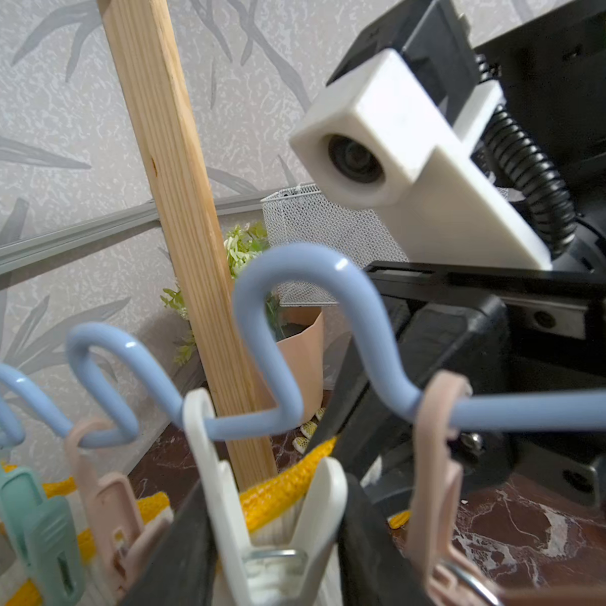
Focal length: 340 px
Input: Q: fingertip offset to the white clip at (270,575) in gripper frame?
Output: In the tool frame, the white clip at (270,575) is offset from the fingertips by 0.2 centimetres to the left, 0.4 centimetres down and 1.7 centimetres back.
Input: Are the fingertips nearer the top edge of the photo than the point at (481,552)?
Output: Yes.
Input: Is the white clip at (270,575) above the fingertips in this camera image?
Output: No.
